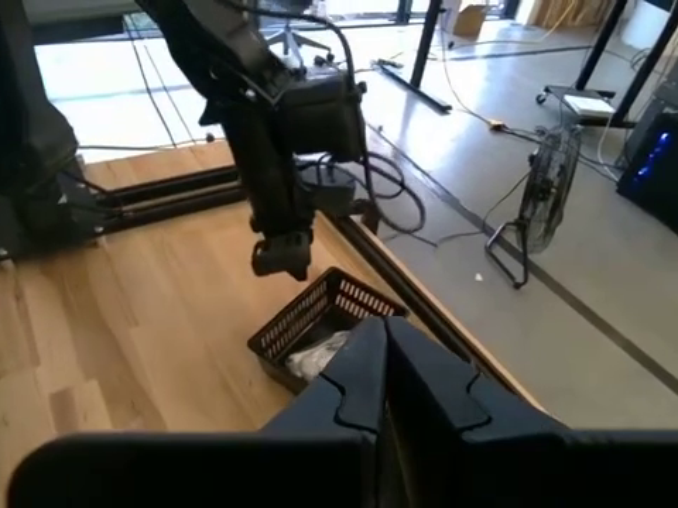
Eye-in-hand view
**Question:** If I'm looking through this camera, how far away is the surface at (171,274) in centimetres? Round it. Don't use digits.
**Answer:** fifty-nine centimetres

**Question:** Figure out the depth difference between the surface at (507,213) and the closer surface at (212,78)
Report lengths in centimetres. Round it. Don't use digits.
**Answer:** one hundred ninety-one centimetres

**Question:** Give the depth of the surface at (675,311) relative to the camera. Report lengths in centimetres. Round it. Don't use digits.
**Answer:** one hundred ninety-two centimetres

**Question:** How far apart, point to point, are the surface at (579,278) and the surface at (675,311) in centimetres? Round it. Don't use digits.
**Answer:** forty-one centimetres

